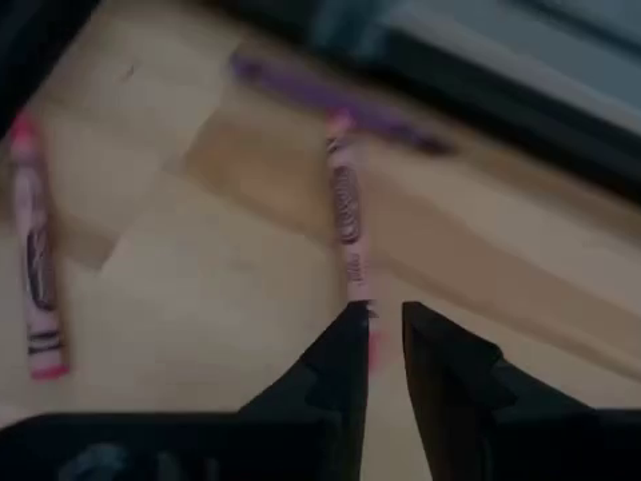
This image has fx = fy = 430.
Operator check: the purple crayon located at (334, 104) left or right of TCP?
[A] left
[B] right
A
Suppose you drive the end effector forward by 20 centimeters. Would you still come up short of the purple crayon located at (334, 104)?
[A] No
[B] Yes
A
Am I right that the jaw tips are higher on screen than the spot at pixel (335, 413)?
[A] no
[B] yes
B
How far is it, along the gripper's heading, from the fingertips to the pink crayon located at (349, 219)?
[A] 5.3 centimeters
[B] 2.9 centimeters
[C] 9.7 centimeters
A
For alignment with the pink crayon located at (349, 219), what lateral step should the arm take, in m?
0.011 meters left
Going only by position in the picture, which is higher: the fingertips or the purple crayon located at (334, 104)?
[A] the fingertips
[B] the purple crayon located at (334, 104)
B
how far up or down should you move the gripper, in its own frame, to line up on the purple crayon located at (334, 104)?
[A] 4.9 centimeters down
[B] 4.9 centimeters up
B
